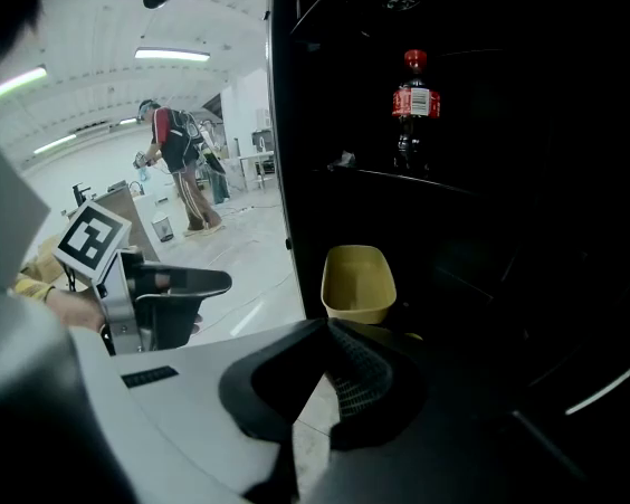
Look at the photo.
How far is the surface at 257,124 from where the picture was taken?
3.108m.

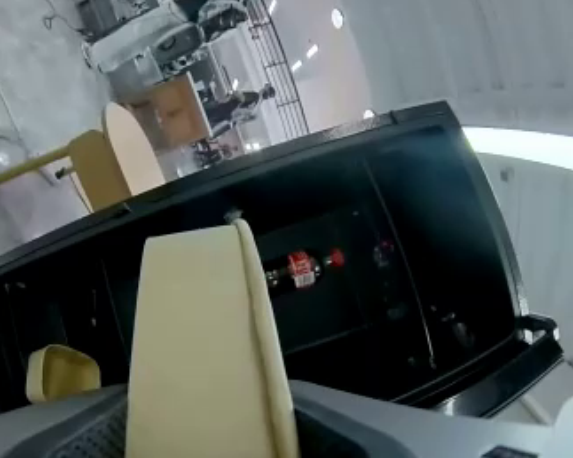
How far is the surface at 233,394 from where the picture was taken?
0.087m.

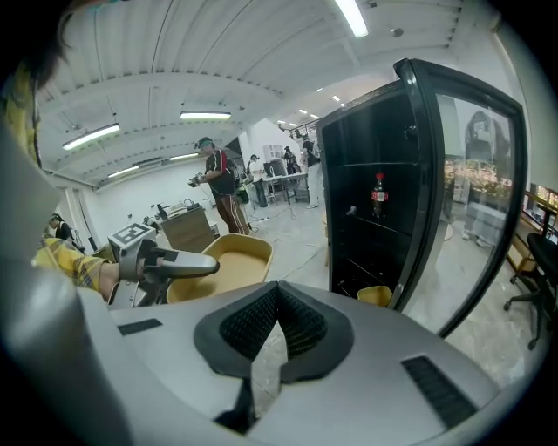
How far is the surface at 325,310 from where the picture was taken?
0.063m.

